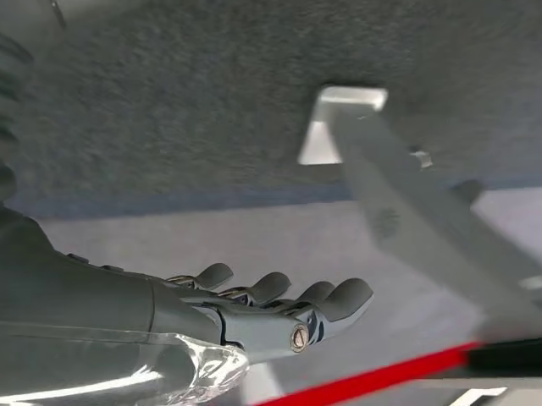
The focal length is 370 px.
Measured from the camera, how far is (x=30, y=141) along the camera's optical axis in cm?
110.2

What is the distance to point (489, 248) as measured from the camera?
0.902m

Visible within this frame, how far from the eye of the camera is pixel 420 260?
1033mm

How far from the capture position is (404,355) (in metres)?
3.668

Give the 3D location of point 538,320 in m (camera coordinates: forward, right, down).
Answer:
(0.747, 0.541, 0.238)

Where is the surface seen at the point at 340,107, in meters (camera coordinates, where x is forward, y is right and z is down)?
(1.396, 0.263, -0.361)

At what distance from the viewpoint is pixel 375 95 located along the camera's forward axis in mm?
1424

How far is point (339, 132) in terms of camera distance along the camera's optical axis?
137.2 centimetres

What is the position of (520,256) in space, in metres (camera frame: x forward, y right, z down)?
(0.888, 0.599, 0.130)

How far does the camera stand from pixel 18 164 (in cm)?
113.7

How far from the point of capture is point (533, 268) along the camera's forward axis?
2.812ft

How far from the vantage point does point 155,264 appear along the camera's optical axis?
65.19 inches
